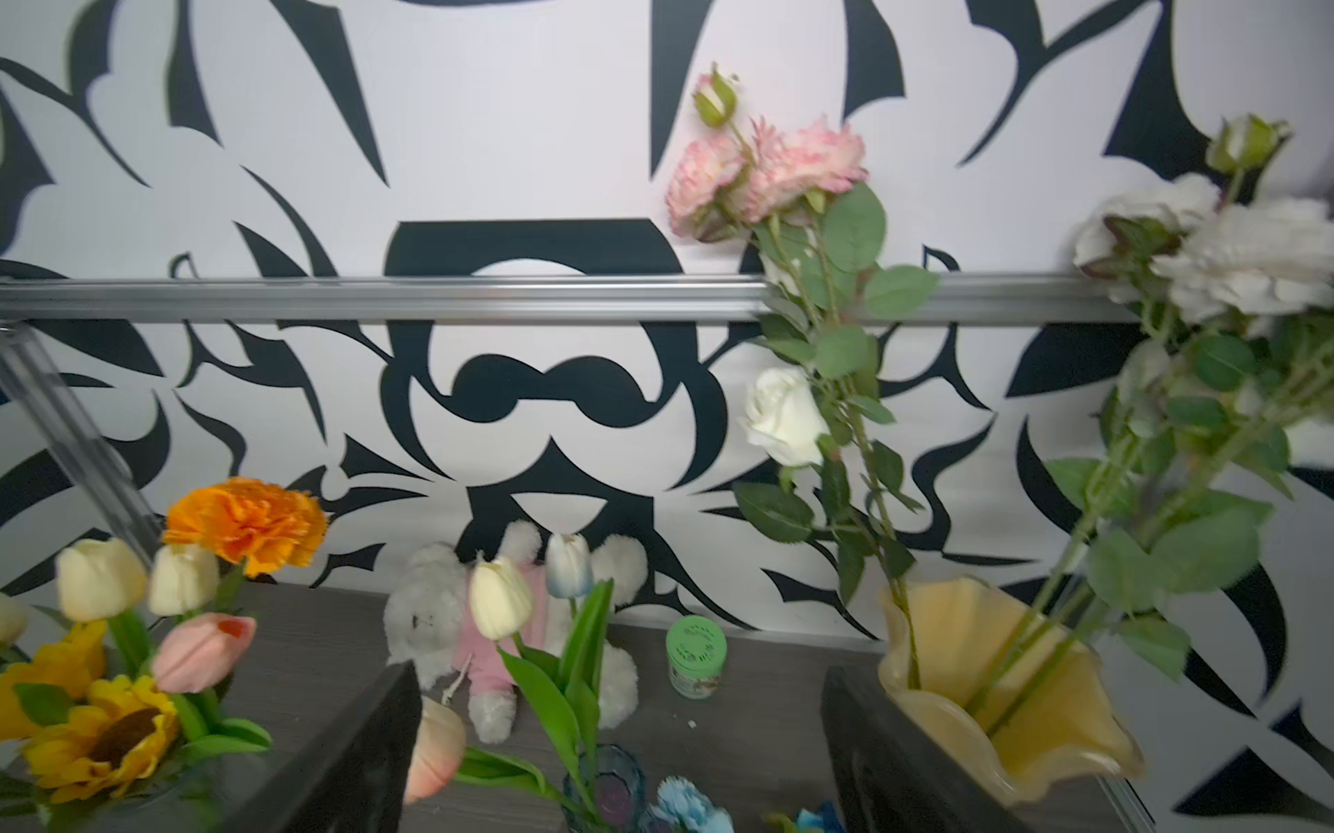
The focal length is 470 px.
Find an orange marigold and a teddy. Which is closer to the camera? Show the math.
Orange marigold: at (261, 525), depth: about 28.1 cm
Teddy: at (428, 634), depth: about 50.4 cm
Depths: 28.1 < 50.4
Closer: orange marigold
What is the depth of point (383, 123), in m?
0.386
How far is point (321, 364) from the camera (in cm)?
51.3
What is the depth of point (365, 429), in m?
0.552
